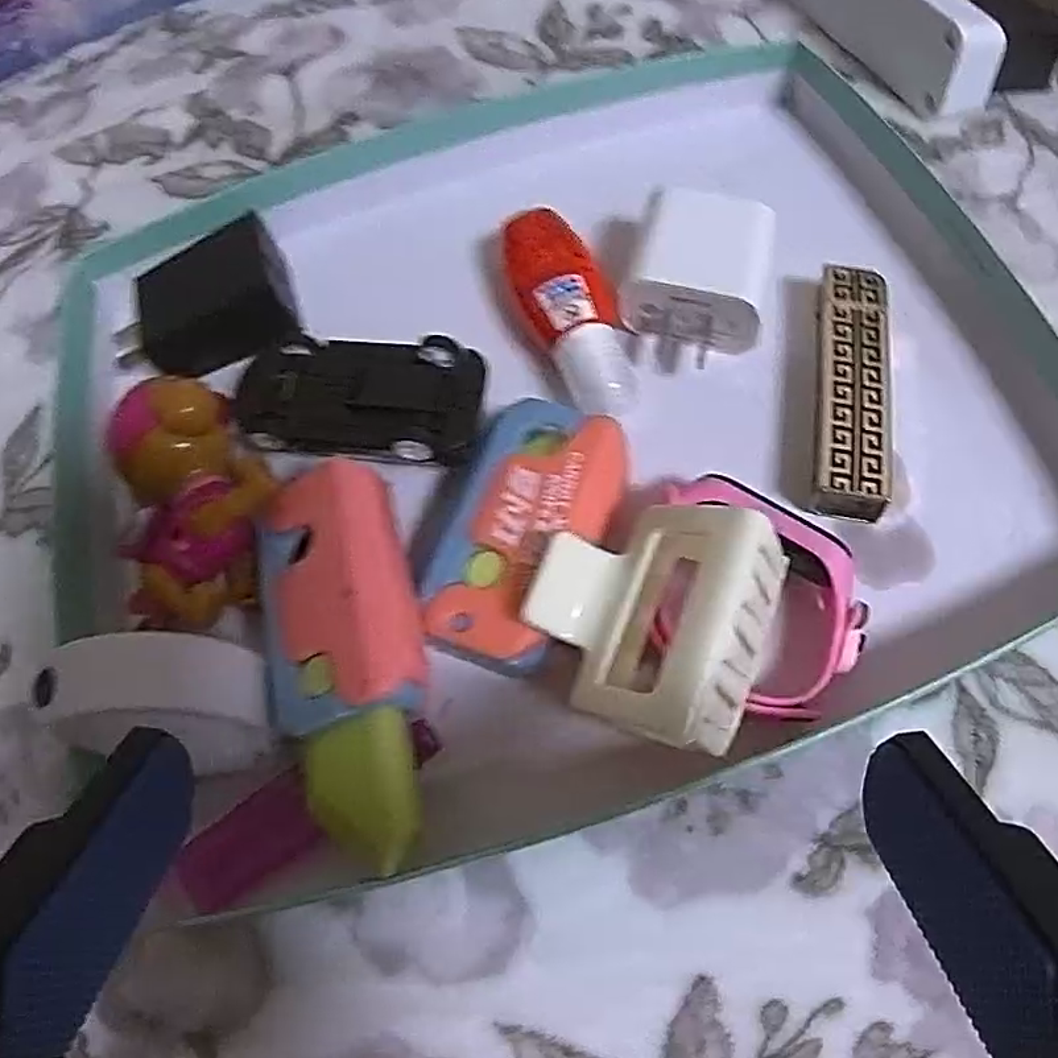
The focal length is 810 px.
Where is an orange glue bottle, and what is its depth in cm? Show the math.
Pixel: (561, 290)
Edges: (533, 334), (614, 289)
Apparent size = sqrt((614 - 533)^2 + (334 - 289)^2) = 93 px
Actual size ≈ 2.8 cm
Distance = focal length * actual size / apparent size = 810 * 2.8 / 93 = 24.4 cm
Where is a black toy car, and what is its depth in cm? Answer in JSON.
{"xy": [319, 397], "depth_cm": 22.1}
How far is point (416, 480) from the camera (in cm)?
23.1
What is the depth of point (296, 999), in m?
0.17
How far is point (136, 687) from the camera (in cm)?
16.2
